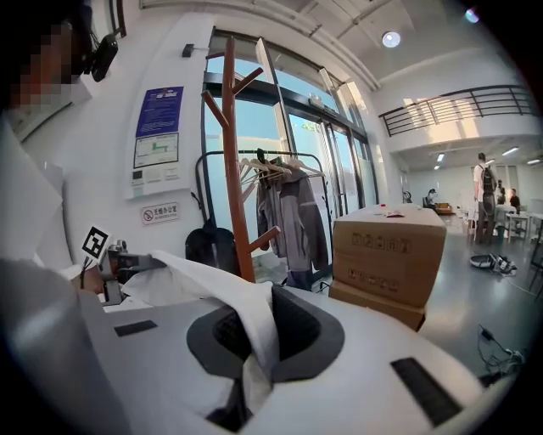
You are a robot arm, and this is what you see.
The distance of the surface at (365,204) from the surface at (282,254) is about 235 cm.
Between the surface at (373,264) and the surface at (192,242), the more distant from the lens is the surface at (192,242).
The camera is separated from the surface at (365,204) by 232 cm.
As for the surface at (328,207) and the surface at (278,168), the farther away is the surface at (328,207).
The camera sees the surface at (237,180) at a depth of 26 cm.
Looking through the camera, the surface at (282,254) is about 101 cm away.
